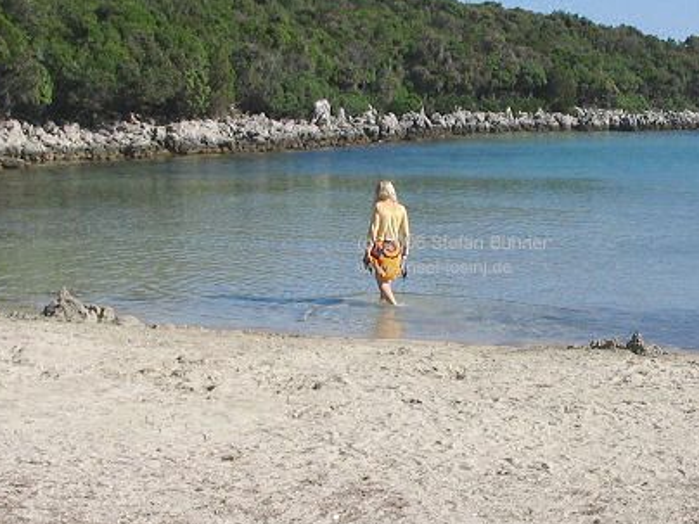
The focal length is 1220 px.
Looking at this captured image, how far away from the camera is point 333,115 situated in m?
68.6

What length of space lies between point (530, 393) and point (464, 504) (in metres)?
2.81

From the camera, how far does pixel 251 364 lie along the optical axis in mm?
10792

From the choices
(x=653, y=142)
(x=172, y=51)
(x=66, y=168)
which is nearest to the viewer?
(x=66, y=168)

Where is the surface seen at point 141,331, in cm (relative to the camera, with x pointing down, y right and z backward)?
(72, -215, -1284)

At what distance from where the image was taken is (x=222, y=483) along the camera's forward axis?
24.1 ft

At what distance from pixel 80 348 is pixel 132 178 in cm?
2963

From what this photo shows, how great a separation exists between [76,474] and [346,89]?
6934 centimetres

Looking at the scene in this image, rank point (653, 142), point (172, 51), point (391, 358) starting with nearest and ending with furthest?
point (391, 358), point (172, 51), point (653, 142)

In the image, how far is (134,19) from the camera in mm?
61787

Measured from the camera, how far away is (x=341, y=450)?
8.01 metres

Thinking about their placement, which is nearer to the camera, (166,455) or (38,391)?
(166,455)

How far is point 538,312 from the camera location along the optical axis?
1516 centimetres

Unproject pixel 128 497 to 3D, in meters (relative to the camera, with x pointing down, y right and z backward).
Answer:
(1.35, -1.25, -7.09)

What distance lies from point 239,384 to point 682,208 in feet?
75.7

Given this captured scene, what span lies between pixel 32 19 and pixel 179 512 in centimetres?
5262

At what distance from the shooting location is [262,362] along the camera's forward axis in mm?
10871

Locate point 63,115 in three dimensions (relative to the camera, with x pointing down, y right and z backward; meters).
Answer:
(-6.53, -12.65, -55.20)

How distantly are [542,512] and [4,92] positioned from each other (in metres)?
46.7

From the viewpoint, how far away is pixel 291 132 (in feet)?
203

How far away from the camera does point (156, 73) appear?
5606 cm

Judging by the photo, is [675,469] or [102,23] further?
[102,23]
